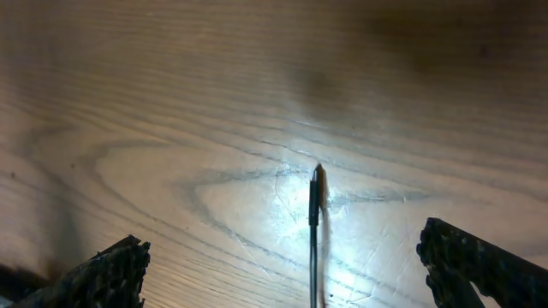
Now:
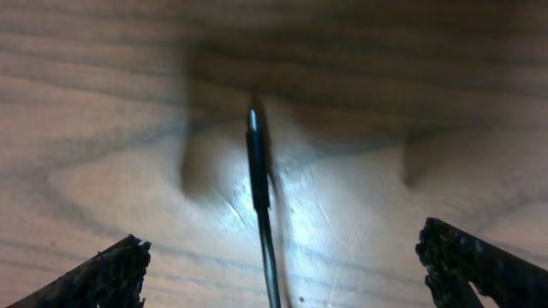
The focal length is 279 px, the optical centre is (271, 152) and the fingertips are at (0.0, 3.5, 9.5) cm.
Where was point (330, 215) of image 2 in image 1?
[355, 239]
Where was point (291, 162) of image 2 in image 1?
[334, 202]
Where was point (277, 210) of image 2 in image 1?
[323, 231]
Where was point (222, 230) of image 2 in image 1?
[287, 237]
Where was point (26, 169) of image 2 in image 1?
[185, 182]
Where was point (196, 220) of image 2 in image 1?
[273, 228]
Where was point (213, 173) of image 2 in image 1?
[288, 201]
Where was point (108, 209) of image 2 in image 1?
[223, 212]
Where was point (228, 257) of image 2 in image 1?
[288, 256]
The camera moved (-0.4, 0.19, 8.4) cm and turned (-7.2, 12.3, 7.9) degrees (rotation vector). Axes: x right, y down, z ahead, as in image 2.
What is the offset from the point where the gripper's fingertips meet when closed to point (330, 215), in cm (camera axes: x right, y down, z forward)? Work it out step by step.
In image 1: (355, 239)
Lens distortion: small
Corrected for the turn = (355, 239) rotated by (7.2, -12.3, -7.9) degrees = (299, 192)
Shift in x = 299 − 330 = -31 px
Pixels from centre = 299 − 271 = 28 px
Depth = (focal length × move right − pixels from centre × move ahead) ÷ shift = (279 × (-0.4) − 28 × 8.4) ÷ (-31) = (-111.6 − 235.2) ÷ (-31) = -346.8 ÷ (-31) = 11.2 cm
Right of the camera = (x − centre x) × depth ÷ focal length = (330 − 271) × 11.2 ÷ 279 = 2.4 cm
Down from the camera = (y − centre y) × depth ÷ focal length = (215 − 152) × 11.2 ÷ 279 = 2.5 cm
From the fingertips = (right, down, depth) − fingertips = (2.4, 2.5, 11.2) − (0.0, 3.5, 9.5) = (2.4, -1.0, 1.7) cm
Would closing now pinch that exact spot? no
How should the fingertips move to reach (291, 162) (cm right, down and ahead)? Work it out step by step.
In image 1: (334, 202)
Lens distortion: small
Corrected for the turn = (334, 202) rotated by (7.2, -12.3, -7.9) degrees = (276, 161)
Shift in x = 276 − 291 = -15 px
Pixels from centre = 276 − 271 = 5 px
Depth = (focal length × move right − pixels from centre × move ahead) ÷ shift = (279 × (-0.4) − 5 × 8.4) ÷ (-15) = (-111.6 − 42) ÷ (-15) = -153.6 ÷ (-15) = 10.2 cm
Right of the camera = (x − centre x) × depth ÷ focal length = (291 − 271) × 10.2 ÷ 279 = 0.7 cm
Down from the camera = (y − centre y) × depth ÷ focal length = (162 − 152) × 10.2 ÷ 279 = 0.4 cm
From the fingertips = (right, down, depth) − fingertips = (0.7, 0.4, 10.2) − (0.0, 3.5, 9.5) = (0.7, -3.1, 0.7) cm
Would closing now pinch that exact spot? no
